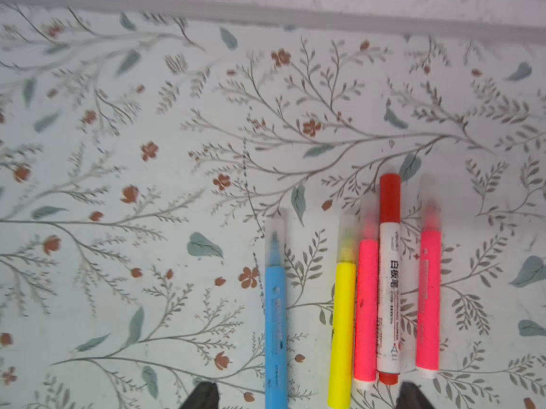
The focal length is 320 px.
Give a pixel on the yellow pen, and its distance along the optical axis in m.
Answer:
[342,331], 0.221 m

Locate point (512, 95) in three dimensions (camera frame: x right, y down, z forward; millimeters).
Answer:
(212, -90, 264)

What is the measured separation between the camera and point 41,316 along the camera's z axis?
0.274 m

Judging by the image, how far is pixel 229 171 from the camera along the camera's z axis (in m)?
0.285

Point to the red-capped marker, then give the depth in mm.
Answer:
[389,287], 220 mm

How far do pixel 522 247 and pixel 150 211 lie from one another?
0.303 metres

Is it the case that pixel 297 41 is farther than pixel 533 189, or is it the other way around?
pixel 297 41

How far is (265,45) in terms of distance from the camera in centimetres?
31.8

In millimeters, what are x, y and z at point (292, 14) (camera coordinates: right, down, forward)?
(22, -181, 334)

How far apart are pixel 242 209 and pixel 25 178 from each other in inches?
7.93

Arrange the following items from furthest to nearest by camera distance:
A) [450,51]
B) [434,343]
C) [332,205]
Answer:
1. [450,51]
2. [332,205]
3. [434,343]

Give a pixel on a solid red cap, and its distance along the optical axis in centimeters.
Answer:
(389, 195), 24.1 centimeters

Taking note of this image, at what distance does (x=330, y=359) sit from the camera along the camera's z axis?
0.724 feet

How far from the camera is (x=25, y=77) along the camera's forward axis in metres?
0.349

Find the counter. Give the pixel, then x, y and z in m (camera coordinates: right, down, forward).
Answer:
(51,287), at (-0.179, 0.064, 0.280)

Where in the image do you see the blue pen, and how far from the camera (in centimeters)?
(276,326), 23.1 centimeters

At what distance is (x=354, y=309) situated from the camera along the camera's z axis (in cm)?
22.9

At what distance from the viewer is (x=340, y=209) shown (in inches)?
10.22

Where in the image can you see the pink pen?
(365,306)

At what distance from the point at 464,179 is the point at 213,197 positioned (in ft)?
0.692

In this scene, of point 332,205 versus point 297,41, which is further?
point 297,41

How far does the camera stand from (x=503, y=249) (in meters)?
0.229

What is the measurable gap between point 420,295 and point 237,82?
0.238 meters
